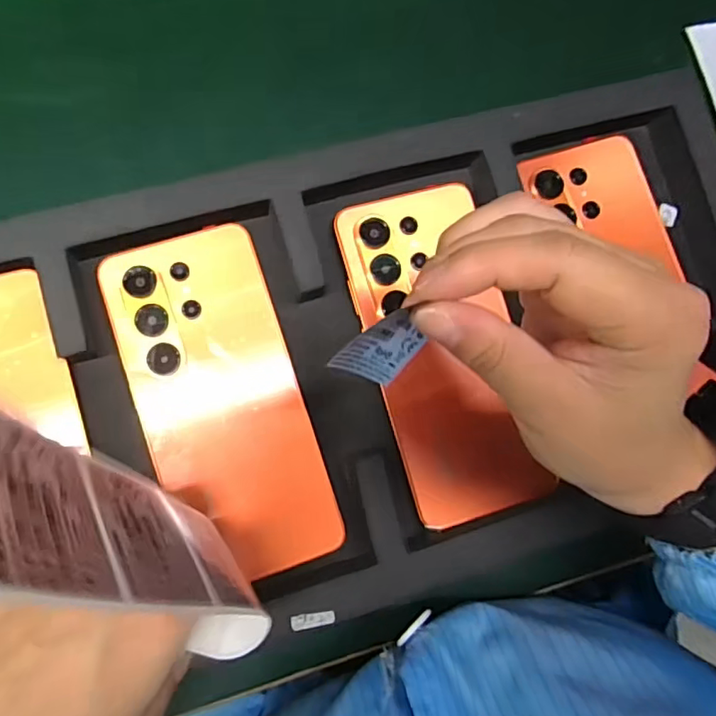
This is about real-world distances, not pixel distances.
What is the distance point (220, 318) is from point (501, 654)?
19.4 cm

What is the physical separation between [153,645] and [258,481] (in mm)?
104

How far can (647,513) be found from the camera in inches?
8.18

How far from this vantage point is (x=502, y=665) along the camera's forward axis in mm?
236

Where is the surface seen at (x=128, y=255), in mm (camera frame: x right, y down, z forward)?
(-114, -51, 263)

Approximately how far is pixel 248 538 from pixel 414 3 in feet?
1.04

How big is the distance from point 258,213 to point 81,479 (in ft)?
0.60

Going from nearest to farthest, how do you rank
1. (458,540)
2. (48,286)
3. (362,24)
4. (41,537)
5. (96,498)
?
(41,537)
(96,498)
(48,286)
(458,540)
(362,24)

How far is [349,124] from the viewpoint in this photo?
1.050 ft

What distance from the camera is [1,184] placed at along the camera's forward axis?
269 mm

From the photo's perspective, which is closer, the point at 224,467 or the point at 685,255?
the point at 224,467

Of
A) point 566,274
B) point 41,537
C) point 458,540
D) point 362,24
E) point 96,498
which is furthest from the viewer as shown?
point 362,24

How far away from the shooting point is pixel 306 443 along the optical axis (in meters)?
0.28

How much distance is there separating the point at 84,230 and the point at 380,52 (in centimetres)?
20.4

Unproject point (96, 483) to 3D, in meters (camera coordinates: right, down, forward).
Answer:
(-0.064, 0.031, 0.130)

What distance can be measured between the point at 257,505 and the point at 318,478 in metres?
0.03

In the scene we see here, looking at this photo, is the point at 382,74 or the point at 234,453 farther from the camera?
the point at 382,74

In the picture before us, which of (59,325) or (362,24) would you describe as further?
(362,24)

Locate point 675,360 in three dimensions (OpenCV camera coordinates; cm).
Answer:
(8.8, 0.1, 16.5)

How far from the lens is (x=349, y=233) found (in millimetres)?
288

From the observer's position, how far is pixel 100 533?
117mm

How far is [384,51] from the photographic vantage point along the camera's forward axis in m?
0.33

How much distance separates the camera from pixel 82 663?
6.31 inches
